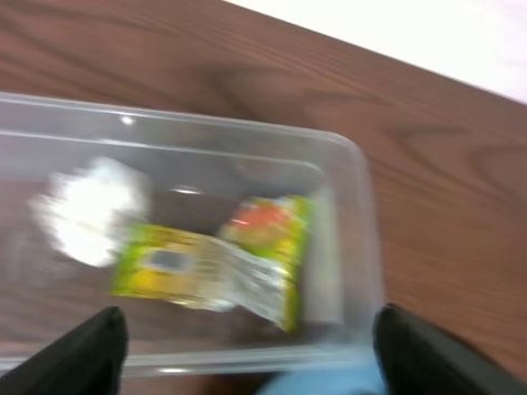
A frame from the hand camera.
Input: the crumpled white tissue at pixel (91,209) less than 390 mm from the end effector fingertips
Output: yes
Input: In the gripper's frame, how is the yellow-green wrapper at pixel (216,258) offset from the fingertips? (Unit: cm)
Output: left by 2.4 cm; down by 7.8 cm; forward by 13.8 cm
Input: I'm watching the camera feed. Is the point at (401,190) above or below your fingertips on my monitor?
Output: above
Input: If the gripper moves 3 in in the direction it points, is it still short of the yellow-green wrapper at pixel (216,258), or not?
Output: yes
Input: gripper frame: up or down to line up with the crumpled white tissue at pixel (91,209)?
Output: down
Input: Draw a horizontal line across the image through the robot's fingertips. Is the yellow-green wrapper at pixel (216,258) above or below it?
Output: above
